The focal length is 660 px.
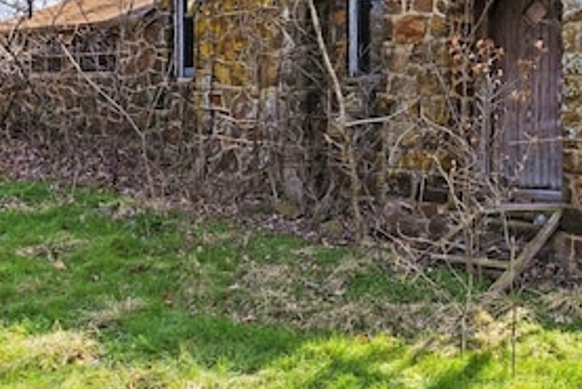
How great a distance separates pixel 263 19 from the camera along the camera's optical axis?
29.1 ft

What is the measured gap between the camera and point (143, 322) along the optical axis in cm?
518

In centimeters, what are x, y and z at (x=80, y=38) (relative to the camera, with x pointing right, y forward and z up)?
(-360, 1255, 280)

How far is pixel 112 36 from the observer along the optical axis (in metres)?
12.3

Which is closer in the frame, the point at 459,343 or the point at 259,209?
the point at 459,343

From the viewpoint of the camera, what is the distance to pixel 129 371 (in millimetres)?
4487

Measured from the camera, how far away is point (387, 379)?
4132 mm

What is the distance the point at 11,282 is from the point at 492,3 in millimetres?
5073

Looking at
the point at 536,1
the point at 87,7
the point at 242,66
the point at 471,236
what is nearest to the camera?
the point at 471,236

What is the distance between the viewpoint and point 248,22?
9051mm

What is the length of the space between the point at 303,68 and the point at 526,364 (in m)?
5.51

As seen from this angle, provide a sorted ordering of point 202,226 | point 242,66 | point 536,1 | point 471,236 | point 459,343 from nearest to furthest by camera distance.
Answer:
point 459,343, point 471,236, point 536,1, point 202,226, point 242,66

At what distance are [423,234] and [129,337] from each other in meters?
3.11

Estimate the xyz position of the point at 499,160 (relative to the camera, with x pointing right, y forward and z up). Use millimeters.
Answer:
(1896, 5840, 294)

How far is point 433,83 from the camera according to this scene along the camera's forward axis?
6.67 metres

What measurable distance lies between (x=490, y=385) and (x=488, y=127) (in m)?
3.07

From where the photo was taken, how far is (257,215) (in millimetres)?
8518

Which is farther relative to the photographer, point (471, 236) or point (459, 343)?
point (471, 236)

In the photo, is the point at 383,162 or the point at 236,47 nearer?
the point at 383,162

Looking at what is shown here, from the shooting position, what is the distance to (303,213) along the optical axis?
8.35m

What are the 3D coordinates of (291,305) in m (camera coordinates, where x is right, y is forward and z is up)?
(0.04, 5.37, -0.84)

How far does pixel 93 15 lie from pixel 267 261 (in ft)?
29.2

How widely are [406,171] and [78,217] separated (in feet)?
11.9
